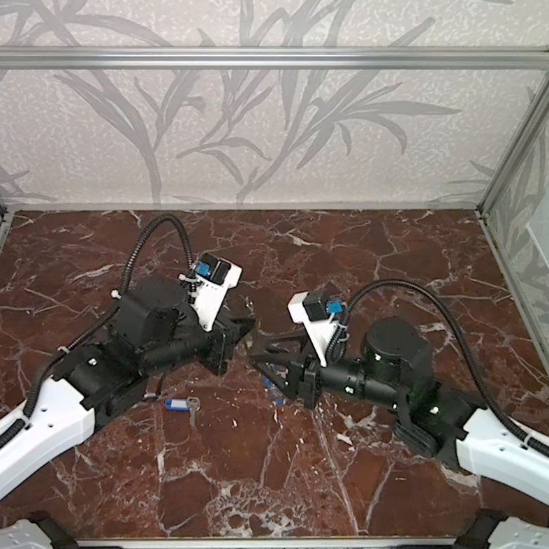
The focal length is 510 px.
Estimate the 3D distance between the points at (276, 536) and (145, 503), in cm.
21.0
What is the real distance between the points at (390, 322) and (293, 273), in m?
0.521
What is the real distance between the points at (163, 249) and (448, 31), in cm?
71.8
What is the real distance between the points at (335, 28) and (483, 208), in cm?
61.8
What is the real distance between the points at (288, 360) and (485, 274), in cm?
69.8
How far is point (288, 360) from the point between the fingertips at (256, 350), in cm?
7.5
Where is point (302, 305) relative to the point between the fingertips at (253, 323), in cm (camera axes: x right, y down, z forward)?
5.6, -3.5, -9.7
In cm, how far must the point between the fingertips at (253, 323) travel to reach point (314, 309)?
13.0
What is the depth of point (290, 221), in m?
1.224
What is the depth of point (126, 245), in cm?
117.6
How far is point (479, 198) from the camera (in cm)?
126.7
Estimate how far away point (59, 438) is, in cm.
50.8
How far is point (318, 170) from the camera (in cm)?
122.3
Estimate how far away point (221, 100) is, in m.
1.068
